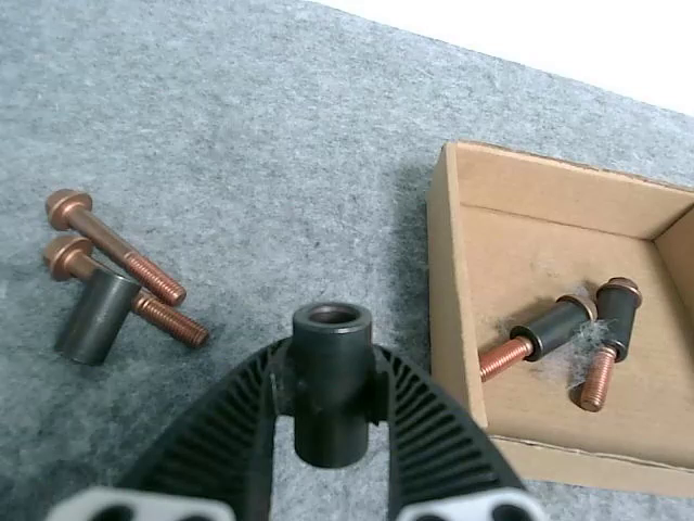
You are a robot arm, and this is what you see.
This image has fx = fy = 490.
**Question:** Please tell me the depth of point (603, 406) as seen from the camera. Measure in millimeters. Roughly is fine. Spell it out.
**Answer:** two hundred sixteen millimetres

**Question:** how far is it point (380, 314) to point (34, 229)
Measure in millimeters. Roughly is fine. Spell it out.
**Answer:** one hundred fifty-six millimetres

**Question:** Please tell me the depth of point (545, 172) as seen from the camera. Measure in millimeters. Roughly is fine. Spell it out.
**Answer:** two hundred sixty millimetres

